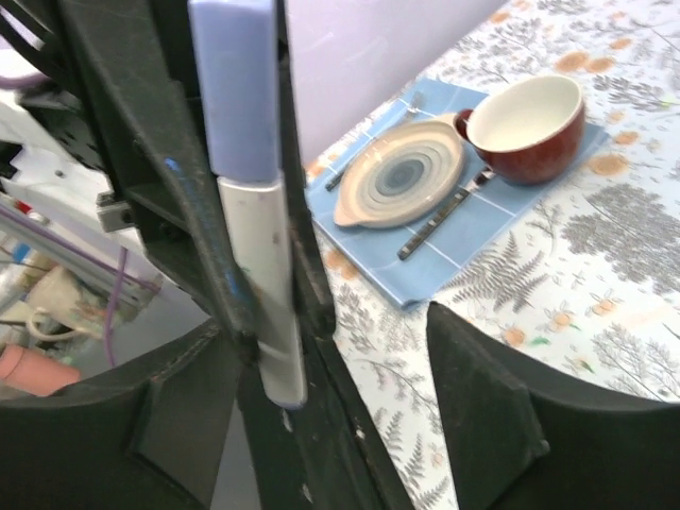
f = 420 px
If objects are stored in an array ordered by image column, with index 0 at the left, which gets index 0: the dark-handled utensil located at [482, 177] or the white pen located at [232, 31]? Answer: The white pen.
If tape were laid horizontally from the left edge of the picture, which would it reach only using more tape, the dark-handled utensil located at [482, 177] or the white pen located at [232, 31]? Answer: The dark-handled utensil.
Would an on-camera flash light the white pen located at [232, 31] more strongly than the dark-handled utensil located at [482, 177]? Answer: Yes.
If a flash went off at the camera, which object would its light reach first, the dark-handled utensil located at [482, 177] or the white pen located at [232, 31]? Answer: The white pen.
